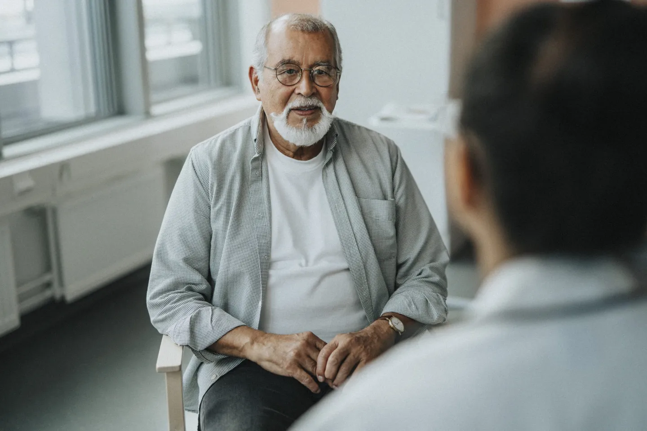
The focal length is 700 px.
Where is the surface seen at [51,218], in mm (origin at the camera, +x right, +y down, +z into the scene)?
(-1319, 16, 3402)

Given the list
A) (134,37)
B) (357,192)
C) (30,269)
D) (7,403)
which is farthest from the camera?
(134,37)

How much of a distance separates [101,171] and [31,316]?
2.60ft

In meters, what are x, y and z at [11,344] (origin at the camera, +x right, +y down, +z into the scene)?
(-1.42, 0.59, 3.19)

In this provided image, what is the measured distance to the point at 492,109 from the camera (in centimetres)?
63

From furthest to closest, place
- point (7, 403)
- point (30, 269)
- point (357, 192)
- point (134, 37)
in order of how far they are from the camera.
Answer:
point (134, 37) > point (30, 269) > point (7, 403) > point (357, 192)

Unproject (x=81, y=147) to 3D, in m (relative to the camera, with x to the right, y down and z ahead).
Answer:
(-1.24, -0.35, 3.60)

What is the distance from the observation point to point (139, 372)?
9.88 feet

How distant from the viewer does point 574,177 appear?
2.02 ft

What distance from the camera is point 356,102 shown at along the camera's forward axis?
371 centimetres

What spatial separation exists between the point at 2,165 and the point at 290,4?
246 centimetres

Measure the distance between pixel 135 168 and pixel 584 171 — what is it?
136 inches

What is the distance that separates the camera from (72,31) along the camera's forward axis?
12.8ft

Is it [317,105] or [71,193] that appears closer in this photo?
[317,105]

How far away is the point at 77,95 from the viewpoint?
13.1 feet

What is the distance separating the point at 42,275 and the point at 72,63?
125 centimetres

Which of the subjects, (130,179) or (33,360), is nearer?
(33,360)

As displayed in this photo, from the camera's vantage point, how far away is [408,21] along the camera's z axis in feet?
11.8

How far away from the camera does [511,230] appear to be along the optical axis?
66 centimetres

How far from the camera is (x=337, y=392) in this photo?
1694 millimetres

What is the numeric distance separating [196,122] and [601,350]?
12.6 ft

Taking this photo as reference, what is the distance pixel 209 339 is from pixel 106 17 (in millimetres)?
2865
